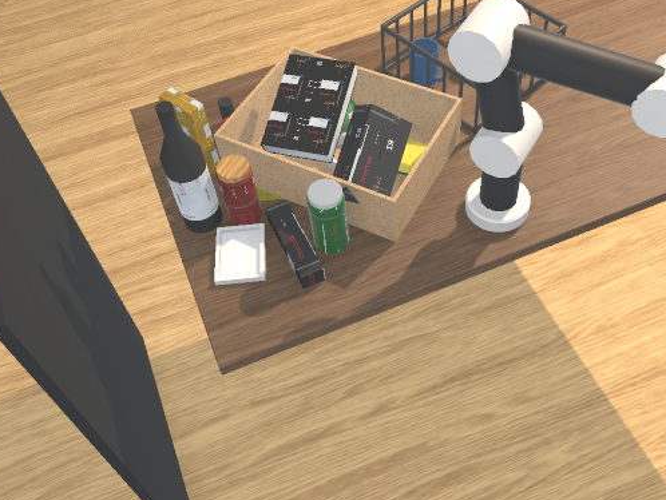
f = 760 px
Is the box at pixel (372, 150) in excess of 2.3 m from the lens? Return a boolean.

False

For this image, is point (516, 222) less than 0.64 m away from the camera? Return a boolean.

False

At what distance from the camera does point (415, 66) appear? No need to be exact.

~1.7 m

Can you tell how far the bottle at pixel (187, 174) is from the camera? No need to be exact.

~1.4 m

is point (264, 265) further away than 1 m from cam
Return a boolean.

True

Find the distance between the book at pixel (309, 108) and the camera. No need to be exact.

~1.5 m

